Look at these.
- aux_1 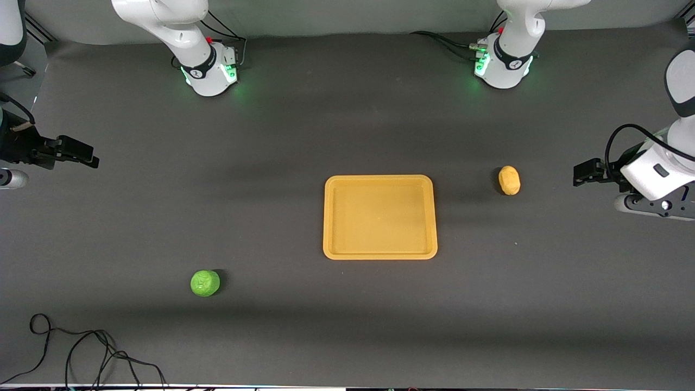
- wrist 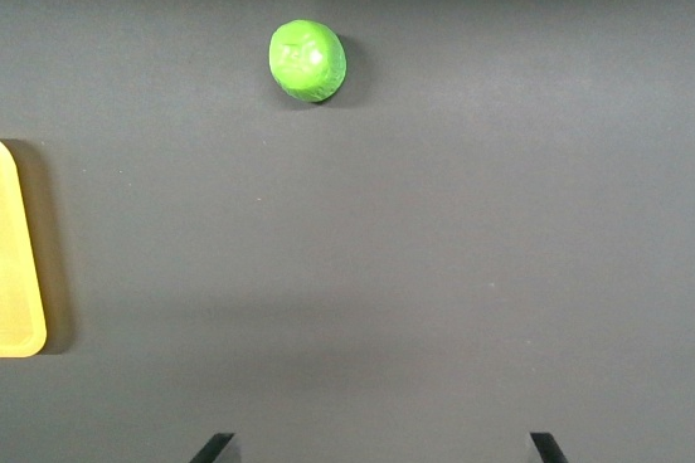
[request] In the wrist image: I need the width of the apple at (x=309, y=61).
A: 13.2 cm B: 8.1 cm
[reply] B
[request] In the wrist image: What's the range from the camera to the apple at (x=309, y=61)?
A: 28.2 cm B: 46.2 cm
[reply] B
